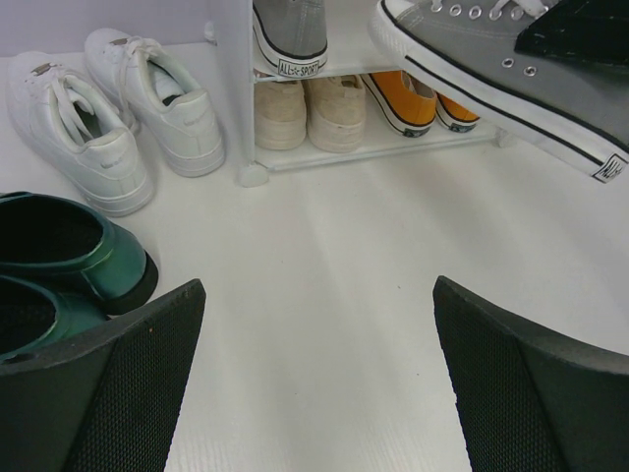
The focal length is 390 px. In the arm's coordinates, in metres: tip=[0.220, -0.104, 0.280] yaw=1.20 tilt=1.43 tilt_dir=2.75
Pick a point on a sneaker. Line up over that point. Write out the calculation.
Sneaker: at (289, 27)
Spot straight below the gripper: (281, 400)
Gap right in the picture ≈ -0.017 m (measured parallel to the ground, though from here the point appears right of the landing spot)
Gap up in the picture ≈ 0.290 m
Picture right, in the arm's axes = (cos(yaw), sin(yaw)) = (cos(1.20), sin(1.20)) = (0.362, 0.932)
Picture up, in the arm's axes = (-sin(yaw), cos(yaw)) = (-0.932, 0.362)
Move = gap right × picture right + gap up × picture up = -0.017 × (0.362, 0.932) + 0.290 × (-0.932, 0.362) = (-0.276, 0.089) m
New position = tip + move = (0.220, -0.104) + (-0.276, 0.089) = (-0.056, -0.015) m
Distance to move = √((-0.276)² + 0.089²) = 0.290 m
Already lined up (within 0.02 m)? 0.290 ≥ 0.02, so no
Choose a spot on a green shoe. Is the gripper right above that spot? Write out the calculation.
Green shoe: at (60, 243)
Spot straight below the gripper: (281, 400)
Gap right in the picture ≈ -0.225 m
Gap up in the picture ≈ 0.128 m
Picture right, in the arm's axes = (cos(yaw), sin(yaw)) = (cos(1.20), sin(1.20)) = (0.362, 0.932)
Picture up, in the arm's axes = (-sin(yaw), cos(yaw)) = (-0.932, 0.362)
Move = gap right × picture right + gap up × picture up = -0.225 × (0.362, 0.932) + 0.128 × (-0.932, 0.362) = (-0.201, -0.163) m
New position = tip + move = (0.220, -0.104) + (-0.201, -0.163) = (0.019, -0.267) m
Distance to move = √((-0.201)² + (-0.163)²) = 0.259 m
Lined up (within 0.02 m)? 0.259 ≥ 0.02, so no
